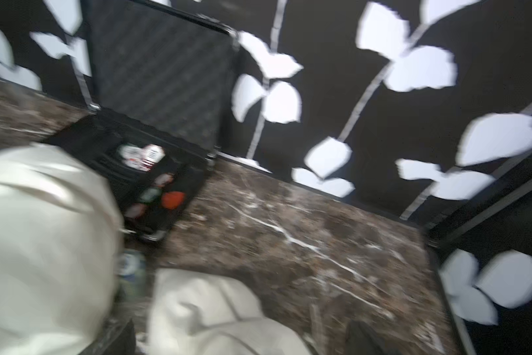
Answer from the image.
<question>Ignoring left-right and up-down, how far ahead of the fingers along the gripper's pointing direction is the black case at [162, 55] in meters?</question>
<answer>0.396m</answer>
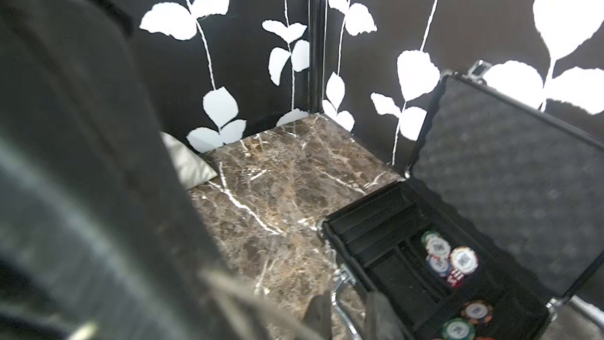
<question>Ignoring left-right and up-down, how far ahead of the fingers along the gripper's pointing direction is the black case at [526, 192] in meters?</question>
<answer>0.275m</answer>
